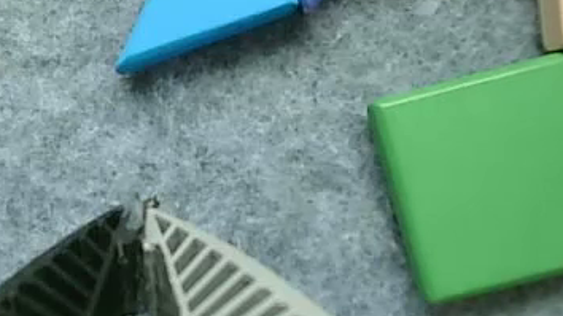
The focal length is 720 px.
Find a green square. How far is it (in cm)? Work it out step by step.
Location: (501, 172)
Endpoints: (474, 75), (529, 280)
Span in pixels = √((529 − 474)² + (280 − 75)²) = 212 px
True span ≈ 3.4 cm
Distance from the camera = focal length × true span / span in pixels = 720 × 3.4 / 212 = 11.5 cm
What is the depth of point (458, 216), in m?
0.118
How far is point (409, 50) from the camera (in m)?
0.130
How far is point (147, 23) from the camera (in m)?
0.127
